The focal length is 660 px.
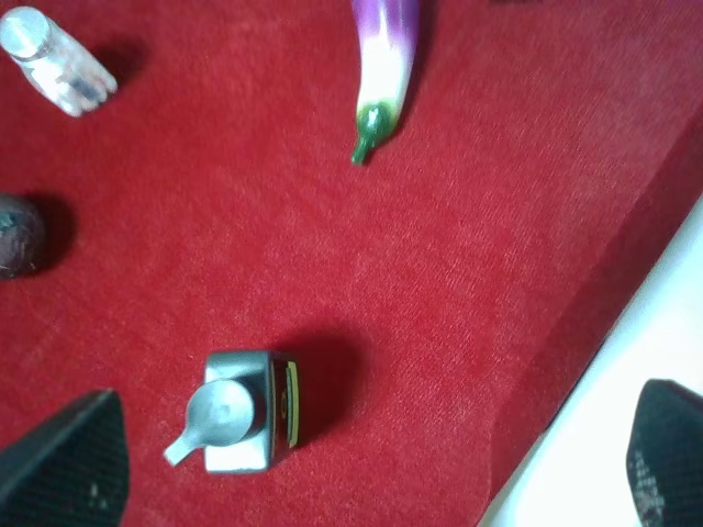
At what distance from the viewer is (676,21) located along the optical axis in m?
0.48

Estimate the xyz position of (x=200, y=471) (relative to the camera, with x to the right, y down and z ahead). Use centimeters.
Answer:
(-10.4, 13.5, 44.3)

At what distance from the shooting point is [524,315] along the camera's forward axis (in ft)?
1.48

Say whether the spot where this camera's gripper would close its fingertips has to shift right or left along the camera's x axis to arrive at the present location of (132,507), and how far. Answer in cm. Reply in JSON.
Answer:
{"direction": "left", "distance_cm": 3.5}

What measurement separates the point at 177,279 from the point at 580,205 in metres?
0.28

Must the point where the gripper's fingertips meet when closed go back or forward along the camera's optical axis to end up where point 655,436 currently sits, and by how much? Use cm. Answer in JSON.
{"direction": "back", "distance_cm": 2.1}

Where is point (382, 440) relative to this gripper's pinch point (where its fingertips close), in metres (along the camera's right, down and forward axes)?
(0.014, 0.085, 0.319)

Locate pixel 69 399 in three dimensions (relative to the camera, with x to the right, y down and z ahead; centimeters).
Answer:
(-19.5, 8.9, 45.6)

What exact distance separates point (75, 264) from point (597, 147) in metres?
0.37

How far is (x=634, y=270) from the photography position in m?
0.46

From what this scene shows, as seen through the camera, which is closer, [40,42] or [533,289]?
[40,42]

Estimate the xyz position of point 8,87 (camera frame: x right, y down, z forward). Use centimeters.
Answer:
(-25.5, -13.2, 49.1)

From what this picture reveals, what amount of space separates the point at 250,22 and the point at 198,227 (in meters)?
0.16

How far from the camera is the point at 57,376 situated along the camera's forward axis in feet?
1.50

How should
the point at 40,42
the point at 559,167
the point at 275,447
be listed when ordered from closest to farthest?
the point at 275,447 < the point at 40,42 < the point at 559,167

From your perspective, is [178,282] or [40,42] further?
[178,282]

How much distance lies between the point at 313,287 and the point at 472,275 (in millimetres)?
110

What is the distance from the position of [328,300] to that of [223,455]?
145mm

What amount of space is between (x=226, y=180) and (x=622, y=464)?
40.8cm

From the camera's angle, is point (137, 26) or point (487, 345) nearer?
point (487, 345)

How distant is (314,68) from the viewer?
19.00 inches

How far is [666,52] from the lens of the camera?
1.566 feet

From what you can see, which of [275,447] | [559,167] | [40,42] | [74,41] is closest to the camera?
[275,447]

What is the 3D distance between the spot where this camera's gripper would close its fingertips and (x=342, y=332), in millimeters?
332

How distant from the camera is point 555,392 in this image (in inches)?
17.49

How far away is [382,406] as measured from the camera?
44.6 cm

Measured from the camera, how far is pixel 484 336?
45.1 centimetres
